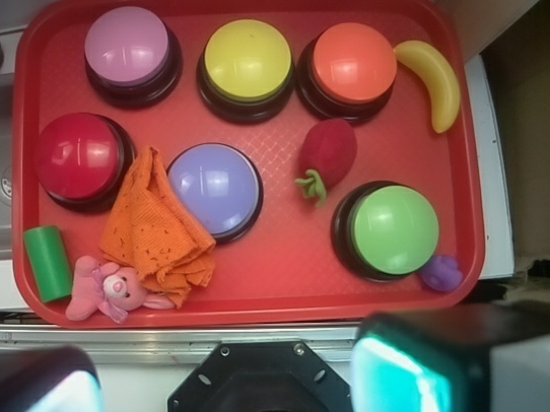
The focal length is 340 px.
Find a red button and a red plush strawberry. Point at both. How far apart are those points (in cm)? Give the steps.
Red button: pixel (78, 156), depth ≈ 26.6 cm
Red plush strawberry: pixel (328, 147), depth ≈ 25.7 cm
Gap in the image plane ≈ 19.8 cm
Depth gap = 26.6 - 25.7 = 0.9 cm
Total distance = √(gap in the image plane² + depth gap²) = √(19.8² + 0.9²) = 19.8 cm
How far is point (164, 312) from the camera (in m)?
0.285
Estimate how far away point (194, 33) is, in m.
0.303
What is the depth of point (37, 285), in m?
0.287
